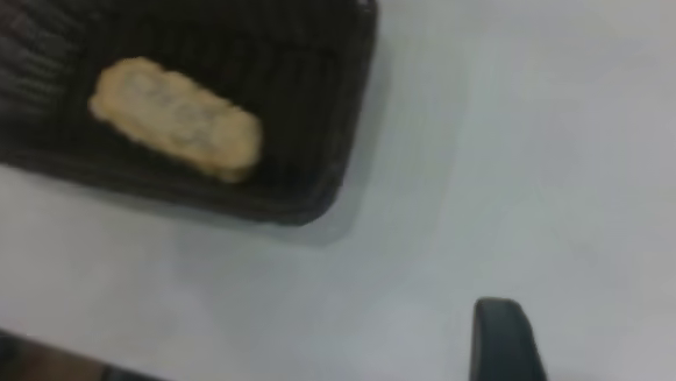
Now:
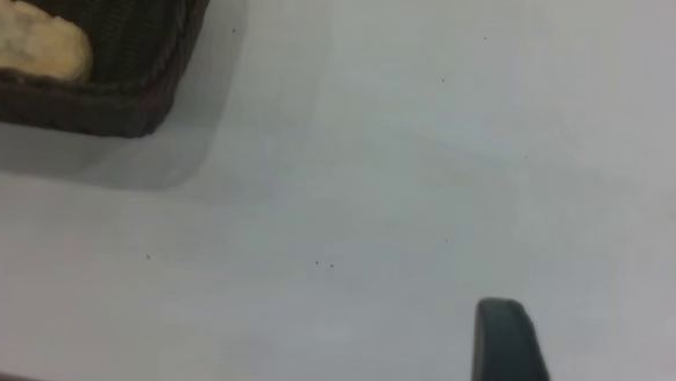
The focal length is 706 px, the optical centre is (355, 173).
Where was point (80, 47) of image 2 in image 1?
[255, 134]
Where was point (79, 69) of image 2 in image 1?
[254, 155]
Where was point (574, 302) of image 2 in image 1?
out of view
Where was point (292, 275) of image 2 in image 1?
[426, 336]
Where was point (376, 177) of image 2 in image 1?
[503, 246]
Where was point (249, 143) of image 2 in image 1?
[392, 207]
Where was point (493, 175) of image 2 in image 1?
[614, 250]
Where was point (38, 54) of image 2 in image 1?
[222, 145]
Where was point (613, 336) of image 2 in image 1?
out of view
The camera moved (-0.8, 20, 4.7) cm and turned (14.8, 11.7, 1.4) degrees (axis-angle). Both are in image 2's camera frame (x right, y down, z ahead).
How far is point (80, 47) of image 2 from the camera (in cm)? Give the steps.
In image 1: (255, 134)
Lens distortion: small
Without the rotation = (255, 134) rotated by (-14.8, -11.7, -1.4) degrees = (98, 326)
Parallax in y = 326 - 47 = 279 px
Pixels from centre = 326 - 173 = 153 px
Depth = (focal length * move down - pixels from centre * move ahead) / parallax = (706 * 20 - 153 * 4.7) / 279 = (14120 - 719.1) / 279 = 13400.9 / 279 = 48.0 cm
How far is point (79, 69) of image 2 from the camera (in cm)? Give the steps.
In image 1: (254, 155)
Lens distortion: small
Without the rotation = (254, 155) rotated by (-14.8, -11.7, -1.4) degrees = (96, 350)
Parallax in y = 350 - 69 = 281 px
Pixels from centre = 350 - 173 = 177 px
Depth = (focal length * move down - pixels from centre * move ahead) / parallax = (706 * 20 - 177 * 4.7) / 281 = (14120 - 831.9) / 281 = 13288.1 / 281 = 47.3 cm
